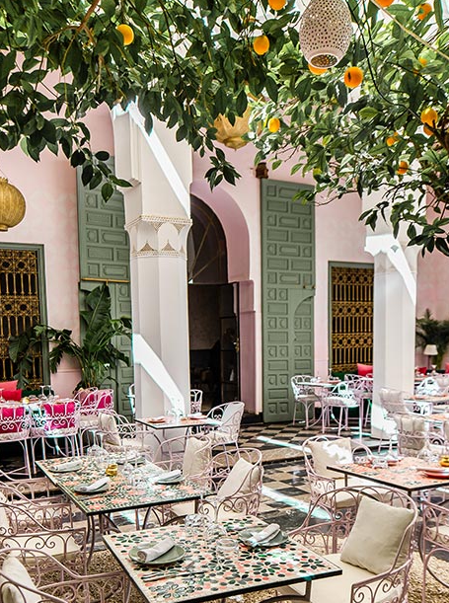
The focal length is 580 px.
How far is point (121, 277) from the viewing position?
10.2 meters

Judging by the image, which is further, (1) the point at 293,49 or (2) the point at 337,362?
(2) the point at 337,362

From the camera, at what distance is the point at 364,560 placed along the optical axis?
9.28 feet

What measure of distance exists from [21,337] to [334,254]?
6.48 meters

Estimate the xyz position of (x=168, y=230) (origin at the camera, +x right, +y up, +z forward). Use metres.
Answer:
(-0.69, 0.86, 7.28)

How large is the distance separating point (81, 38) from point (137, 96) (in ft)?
0.97

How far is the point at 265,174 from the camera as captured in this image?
1094 centimetres

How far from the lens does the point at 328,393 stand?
10.4m

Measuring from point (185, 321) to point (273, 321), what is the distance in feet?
13.7

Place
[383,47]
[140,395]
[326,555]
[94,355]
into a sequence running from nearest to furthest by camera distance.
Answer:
[383,47] → [326,555] → [140,395] → [94,355]

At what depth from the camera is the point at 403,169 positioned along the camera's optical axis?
2.40m

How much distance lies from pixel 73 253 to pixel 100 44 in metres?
8.21

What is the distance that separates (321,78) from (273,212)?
352 inches

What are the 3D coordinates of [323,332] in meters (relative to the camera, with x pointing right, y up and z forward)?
(2.05, -0.65, 12.08)

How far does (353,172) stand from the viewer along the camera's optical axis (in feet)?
9.03

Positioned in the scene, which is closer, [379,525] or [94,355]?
[379,525]

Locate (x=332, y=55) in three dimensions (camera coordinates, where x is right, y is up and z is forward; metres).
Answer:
(0.40, 0.91, 2.28)

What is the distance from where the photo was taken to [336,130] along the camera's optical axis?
2.89 m

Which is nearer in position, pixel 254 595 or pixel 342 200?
pixel 254 595

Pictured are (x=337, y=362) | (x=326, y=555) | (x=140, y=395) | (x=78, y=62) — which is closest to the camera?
(x=78, y=62)

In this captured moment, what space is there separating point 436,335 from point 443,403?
477cm

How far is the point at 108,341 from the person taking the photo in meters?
9.61

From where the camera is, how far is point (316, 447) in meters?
4.56
